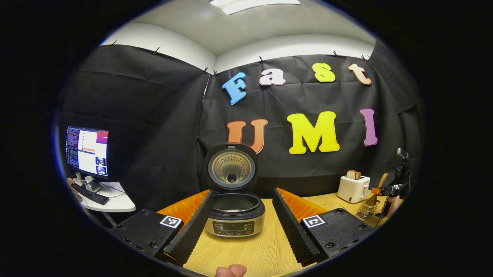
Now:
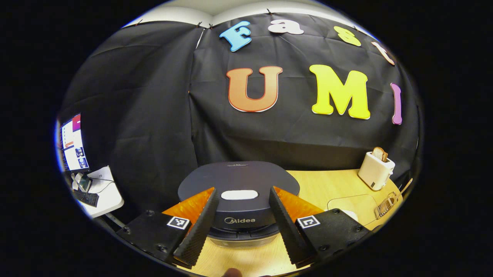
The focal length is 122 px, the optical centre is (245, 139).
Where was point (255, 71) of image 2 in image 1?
[248, 123]
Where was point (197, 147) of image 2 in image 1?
[200, 182]
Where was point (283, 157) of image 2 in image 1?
[269, 189]
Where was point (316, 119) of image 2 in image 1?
[293, 158]
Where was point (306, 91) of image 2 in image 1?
[284, 138]
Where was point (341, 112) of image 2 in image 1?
[313, 150]
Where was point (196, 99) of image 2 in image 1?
[202, 144]
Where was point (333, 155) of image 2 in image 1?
[311, 184]
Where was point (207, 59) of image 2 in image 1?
[212, 109]
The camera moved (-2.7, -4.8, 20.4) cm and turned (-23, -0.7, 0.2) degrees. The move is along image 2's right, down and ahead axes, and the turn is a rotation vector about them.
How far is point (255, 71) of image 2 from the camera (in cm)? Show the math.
In image 1: (248, 123)
Lens distortion: too large to triangulate
Estimated depth ≈ 57.0 cm
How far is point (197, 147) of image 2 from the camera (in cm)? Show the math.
In image 1: (200, 182)
Lens distortion: too large to triangulate
Estimated depth ≈ 78.7 cm
